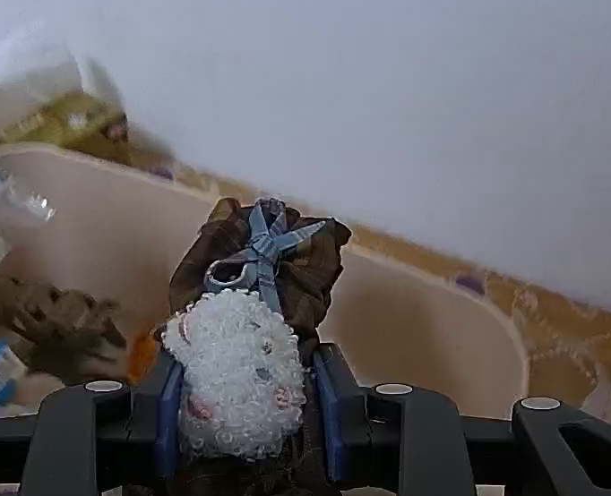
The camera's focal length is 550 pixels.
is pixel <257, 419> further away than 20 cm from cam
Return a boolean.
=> False
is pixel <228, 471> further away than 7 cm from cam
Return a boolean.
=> True
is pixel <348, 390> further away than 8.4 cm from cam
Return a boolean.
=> True
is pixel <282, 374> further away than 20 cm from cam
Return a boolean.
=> False
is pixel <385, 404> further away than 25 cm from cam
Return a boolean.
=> False
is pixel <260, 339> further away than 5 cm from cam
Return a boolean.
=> True
